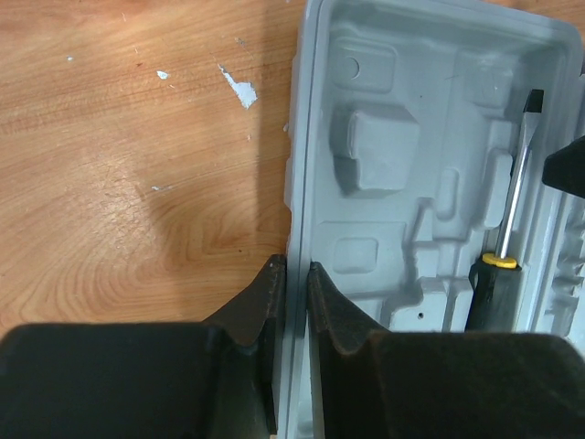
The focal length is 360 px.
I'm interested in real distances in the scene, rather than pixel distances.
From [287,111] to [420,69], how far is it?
56 millimetres

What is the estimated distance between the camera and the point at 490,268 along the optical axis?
6.26 inches

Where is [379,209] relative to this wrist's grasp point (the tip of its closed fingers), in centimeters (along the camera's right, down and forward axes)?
(3.5, -2.4, 0.1)

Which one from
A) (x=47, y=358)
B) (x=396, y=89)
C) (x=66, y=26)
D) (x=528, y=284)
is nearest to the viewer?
(x=47, y=358)

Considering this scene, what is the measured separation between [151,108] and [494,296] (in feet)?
0.529

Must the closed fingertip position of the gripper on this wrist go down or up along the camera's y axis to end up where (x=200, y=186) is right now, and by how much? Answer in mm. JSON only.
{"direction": "up", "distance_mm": 32}

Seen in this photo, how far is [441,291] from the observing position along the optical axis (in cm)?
15.8

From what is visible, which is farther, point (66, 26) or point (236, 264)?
point (236, 264)

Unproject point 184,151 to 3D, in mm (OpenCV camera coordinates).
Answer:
(-42, -26, 131)

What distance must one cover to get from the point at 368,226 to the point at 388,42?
0.238 feet

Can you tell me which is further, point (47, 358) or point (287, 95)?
point (287, 95)

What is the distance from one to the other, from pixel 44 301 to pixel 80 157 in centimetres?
5.5

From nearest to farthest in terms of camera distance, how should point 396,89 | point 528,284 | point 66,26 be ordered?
point 66,26 < point 396,89 < point 528,284

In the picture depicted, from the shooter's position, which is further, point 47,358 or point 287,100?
point 287,100

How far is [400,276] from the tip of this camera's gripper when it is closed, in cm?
4.8

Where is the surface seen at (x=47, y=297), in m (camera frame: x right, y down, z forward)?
(-0.092, 0.027, 0.129)

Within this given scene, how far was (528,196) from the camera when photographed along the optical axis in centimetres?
15.6

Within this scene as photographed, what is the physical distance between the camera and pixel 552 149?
0.492 feet

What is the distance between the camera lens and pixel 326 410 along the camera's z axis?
65 mm

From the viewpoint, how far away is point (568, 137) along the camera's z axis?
148 millimetres

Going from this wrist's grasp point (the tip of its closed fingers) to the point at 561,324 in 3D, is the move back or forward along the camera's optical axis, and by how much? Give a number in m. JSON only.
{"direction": "forward", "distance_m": 0.037}

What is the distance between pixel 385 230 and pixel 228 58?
0.092 meters

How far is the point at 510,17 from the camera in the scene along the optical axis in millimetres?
132

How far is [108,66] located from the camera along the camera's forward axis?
0.118m

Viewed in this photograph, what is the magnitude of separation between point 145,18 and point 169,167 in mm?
50

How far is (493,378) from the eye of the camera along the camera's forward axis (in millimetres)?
32

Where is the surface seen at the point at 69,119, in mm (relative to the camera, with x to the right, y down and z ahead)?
(-77, -35, 119)
